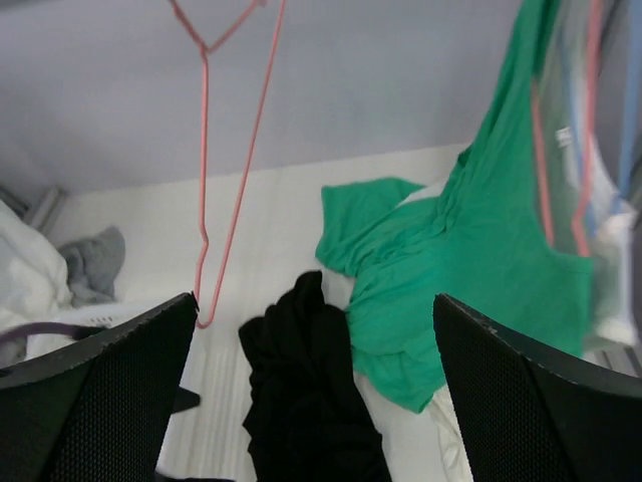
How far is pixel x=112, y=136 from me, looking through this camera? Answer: The camera is 0.767 metres from pixel x=112, y=136.
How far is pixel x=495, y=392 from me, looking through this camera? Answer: The camera is 0.099 metres from pixel x=495, y=392.
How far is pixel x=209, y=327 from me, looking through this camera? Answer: The camera is 0.644 metres from pixel x=209, y=327.
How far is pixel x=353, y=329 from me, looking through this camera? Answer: The camera is 0.534 metres from pixel x=353, y=329.
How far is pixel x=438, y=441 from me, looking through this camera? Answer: The camera is 0.482 metres from pixel x=438, y=441.
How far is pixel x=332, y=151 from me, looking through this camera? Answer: The camera is 0.786 metres from pixel x=332, y=151.
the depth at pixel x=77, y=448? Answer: Maybe 0.079 metres.
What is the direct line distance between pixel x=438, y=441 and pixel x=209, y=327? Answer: That's roughly 0.382 metres.
